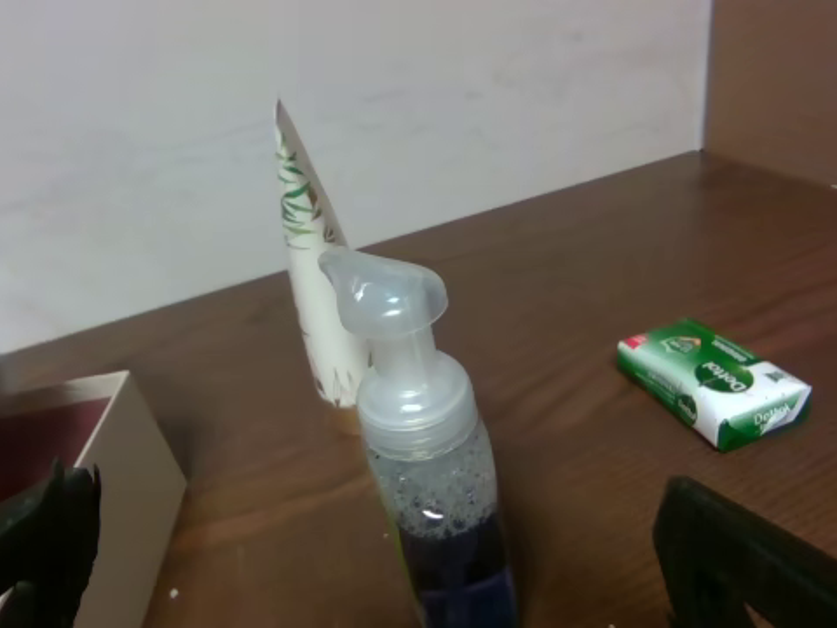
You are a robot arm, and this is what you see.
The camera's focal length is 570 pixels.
(1) I need to line up with the green packet. How far sideways? (Unit: mm) Roughly is fine.
Solution: Right 186 mm
(2) Along the direction of approach, how far does the green packet lie ahead of the tips? (Unit: mm) Roughly is fine.
Solution: 184 mm
